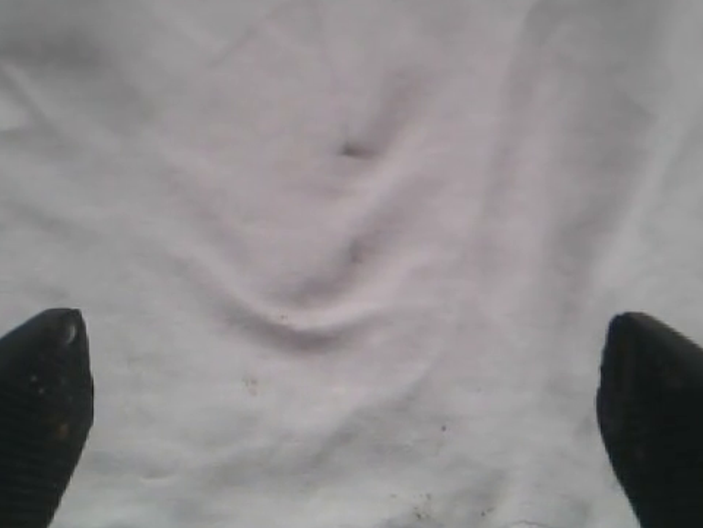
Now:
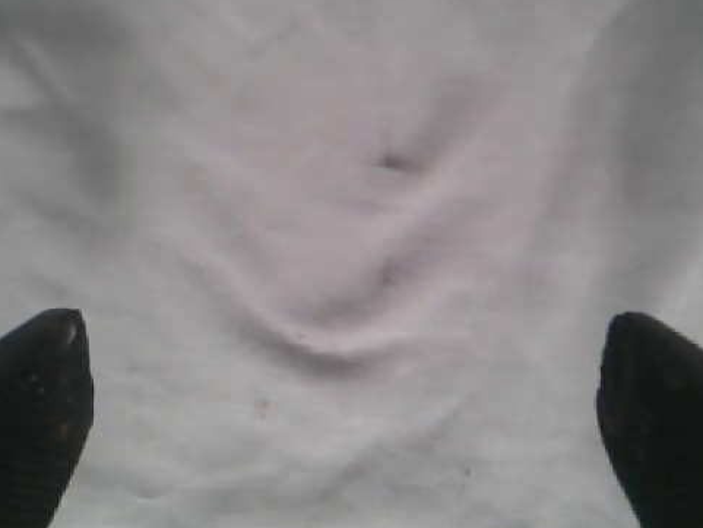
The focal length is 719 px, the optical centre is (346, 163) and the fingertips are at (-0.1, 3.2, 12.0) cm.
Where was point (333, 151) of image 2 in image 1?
[297, 145]
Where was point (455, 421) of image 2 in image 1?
[427, 383]
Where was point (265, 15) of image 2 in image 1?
[225, 26]
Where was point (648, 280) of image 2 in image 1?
[588, 239]
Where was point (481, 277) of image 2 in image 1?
[440, 249]
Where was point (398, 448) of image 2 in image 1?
[378, 411]
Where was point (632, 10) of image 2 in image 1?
out of view
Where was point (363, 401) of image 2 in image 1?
[343, 371]
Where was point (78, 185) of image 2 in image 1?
[66, 195]
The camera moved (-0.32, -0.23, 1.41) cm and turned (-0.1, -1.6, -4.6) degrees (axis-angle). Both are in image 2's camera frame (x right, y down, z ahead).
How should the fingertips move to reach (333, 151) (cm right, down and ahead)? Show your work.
Same point in image 1: (297, 145)
Lens distortion: small
With the camera's turn undone = (297, 145) rotated by (0.1, 1.6, 4.6) degrees = (319, 141)
Parallax in x = 319 − 333 = -14 px
Pixels from centre = 319 − 346 = -27 px
Depth = (focal length × move right − pixels from centre × move ahead) ÷ parallax = (719 × (-0.32) − (-27) × 1.41) ÷ (-14) = (-230.08 − (-38.07)) ÷ (-14) = -192.01 ÷ (-14) = 13.7 cm
Right of the camera = (x − centre x) × depth ÷ focal length = (333 − 346) × 13.7 ÷ 719 = -0.2 cm
Down from the camera = (y − centre y) × depth ÷ focal length = (151 − 163) × 13.7 ÷ 719 = -0.2 cm
From the fingertips = (right, down, depth) − fingertips = (-0.2, -0.2, 13.7) − (-0.1, 3.2, 12.0) = (-0.1, -3.4, 1.7) cm
Between the fingers? no
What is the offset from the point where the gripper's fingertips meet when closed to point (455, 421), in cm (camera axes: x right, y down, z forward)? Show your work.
Same point in image 1: (427, 383)
Lens distortion: small
With the camera's turn undone = (427, 383) rotated by (0.1, 1.6, 4.6) degrees = (429, 389)
Parallax in y = 389 − 421 = -32 px
Pixels from centre = 389 − 163 = 226 px
Depth = (focal length × move down − pixels from centre × move ahead) ÷ parallax = (719 × (-0.23) − 226 × 1.41) ÷ (-32) = (-165.37 − 318.66) ÷ (-32) = -484.03 ÷ (-32) = 15.1 cm
Right of the camera = (x − centre x) × depth ÷ focal length = (455 − 346) × 15.1 ÷ 719 = 2.3 cm
Down from the camera = (y − centre y) × depth ÷ focal length = (421 − 163) × 15.1 ÷ 719 = 5.4 cm
From the fingertips = (right, down, depth) − fingertips = (2.3, 5.4, 15.1) − (-0.1, 3.2, 12.0) = (2.4, 2.2, 3.1) cm
Between the fingers? no
